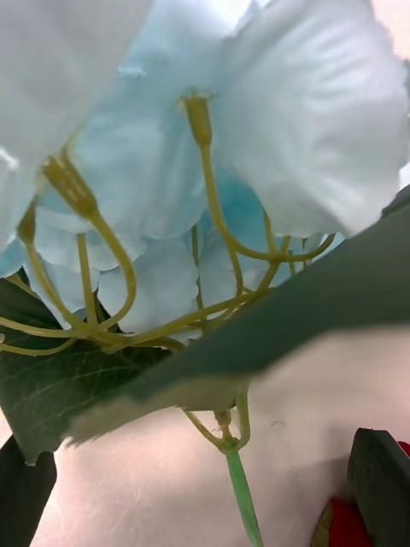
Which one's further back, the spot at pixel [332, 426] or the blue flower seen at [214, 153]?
the spot at pixel [332, 426]
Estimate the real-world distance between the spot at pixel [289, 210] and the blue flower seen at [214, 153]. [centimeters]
approx. 1.8 cm
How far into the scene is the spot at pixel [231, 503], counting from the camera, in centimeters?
approx. 13.3 cm
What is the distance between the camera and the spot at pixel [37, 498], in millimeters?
approx. 88 mm
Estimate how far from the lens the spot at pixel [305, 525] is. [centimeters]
approx. 13.6 cm
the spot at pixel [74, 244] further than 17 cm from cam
no
